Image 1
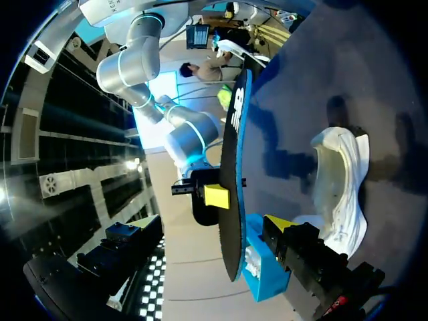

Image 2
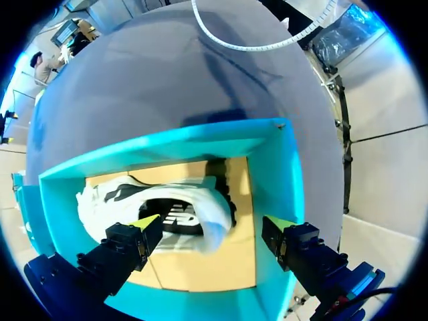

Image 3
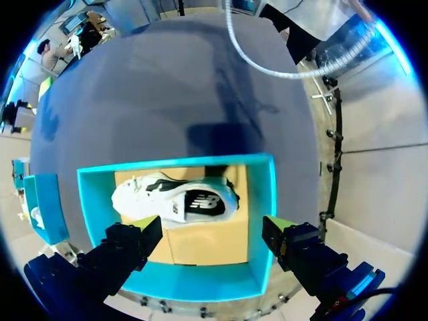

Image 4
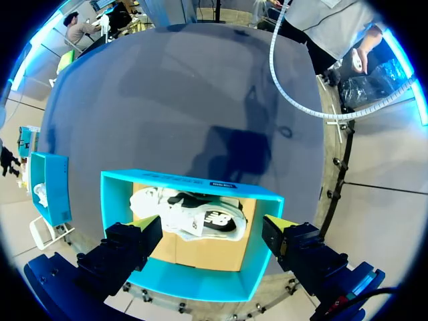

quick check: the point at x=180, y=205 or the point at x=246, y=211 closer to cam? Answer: The point at x=180, y=205.
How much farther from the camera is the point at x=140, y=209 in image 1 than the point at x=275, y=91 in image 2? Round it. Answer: 6.7 m.
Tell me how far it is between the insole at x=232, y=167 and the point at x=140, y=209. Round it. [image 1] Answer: ~8.3 m.
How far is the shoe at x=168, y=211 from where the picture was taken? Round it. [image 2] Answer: ~0.2 m.
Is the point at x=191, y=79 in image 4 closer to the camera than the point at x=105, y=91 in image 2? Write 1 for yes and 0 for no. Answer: 0
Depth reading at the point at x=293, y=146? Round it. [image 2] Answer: ~0.1 m.
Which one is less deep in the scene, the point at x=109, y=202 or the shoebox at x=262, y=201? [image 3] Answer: The shoebox at x=262, y=201.
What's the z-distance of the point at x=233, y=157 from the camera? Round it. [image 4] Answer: ~0.4 m.
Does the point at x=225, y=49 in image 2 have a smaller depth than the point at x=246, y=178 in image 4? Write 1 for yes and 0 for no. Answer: 1
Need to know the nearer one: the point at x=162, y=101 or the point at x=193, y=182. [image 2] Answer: The point at x=193, y=182.
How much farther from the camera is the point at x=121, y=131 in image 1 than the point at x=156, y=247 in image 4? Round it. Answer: 5.5 m.
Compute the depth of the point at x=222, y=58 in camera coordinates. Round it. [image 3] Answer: ~0.3 m.
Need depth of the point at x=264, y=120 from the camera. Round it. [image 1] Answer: ~0.5 m.
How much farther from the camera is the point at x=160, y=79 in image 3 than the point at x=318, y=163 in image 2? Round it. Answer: 0.1 m.
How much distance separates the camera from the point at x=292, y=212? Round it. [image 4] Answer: ~0.4 m.
